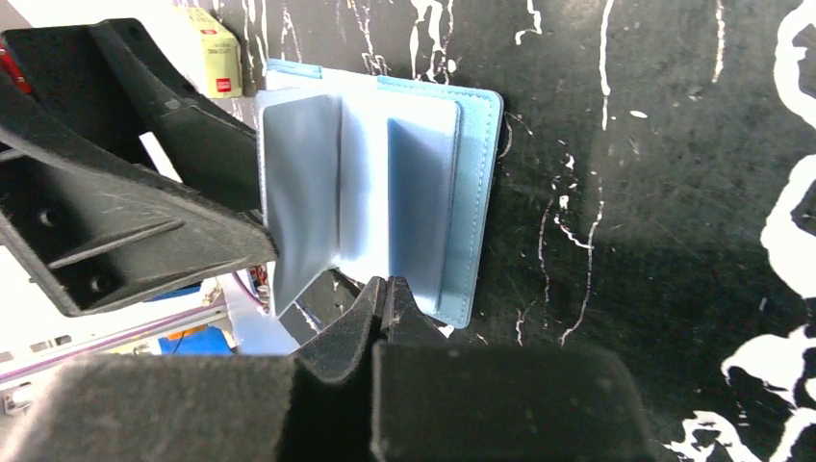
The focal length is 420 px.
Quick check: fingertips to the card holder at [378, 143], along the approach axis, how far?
about 6.2 centimetres
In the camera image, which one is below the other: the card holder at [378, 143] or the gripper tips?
the gripper tips
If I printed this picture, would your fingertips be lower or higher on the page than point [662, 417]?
higher
